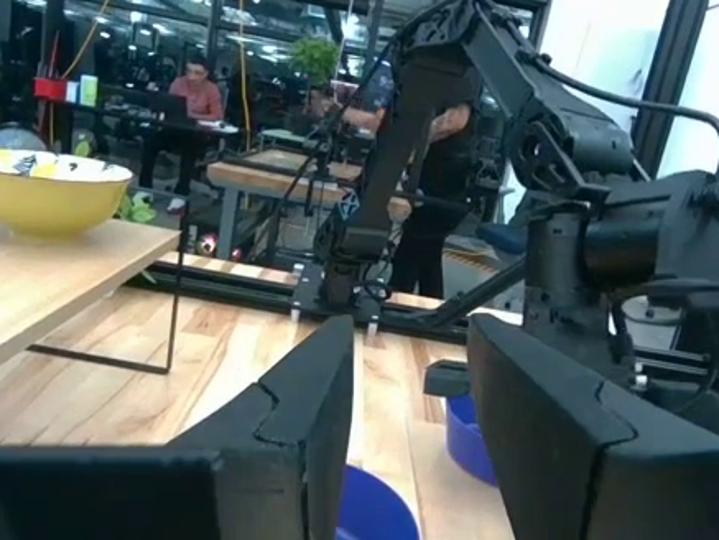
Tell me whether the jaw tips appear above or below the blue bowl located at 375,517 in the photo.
above
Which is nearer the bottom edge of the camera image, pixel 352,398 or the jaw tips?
pixel 352,398
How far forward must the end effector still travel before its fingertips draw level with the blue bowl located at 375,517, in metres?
0.183
